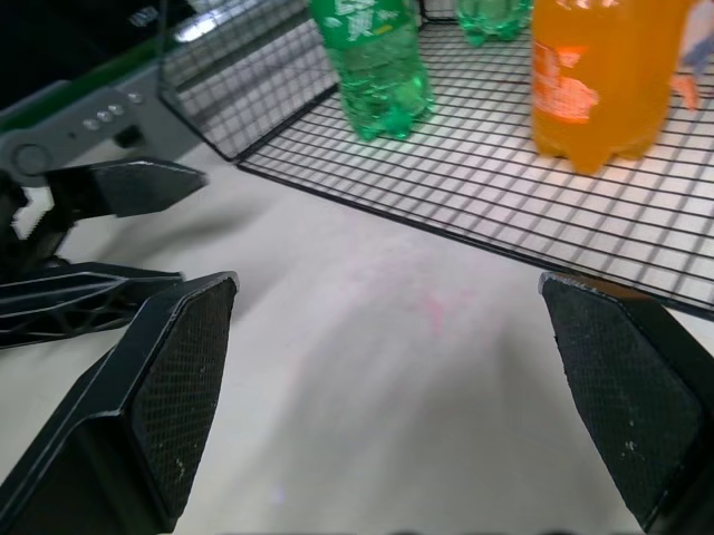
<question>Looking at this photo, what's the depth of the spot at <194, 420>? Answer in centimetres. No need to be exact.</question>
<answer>Close to 8 cm.</answer>
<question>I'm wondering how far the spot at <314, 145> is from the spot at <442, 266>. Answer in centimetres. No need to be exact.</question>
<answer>Around 17 cm, point to point.</answer>
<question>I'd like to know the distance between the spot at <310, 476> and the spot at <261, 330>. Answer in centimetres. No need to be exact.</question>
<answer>They're about 8 cm apart.</answer>
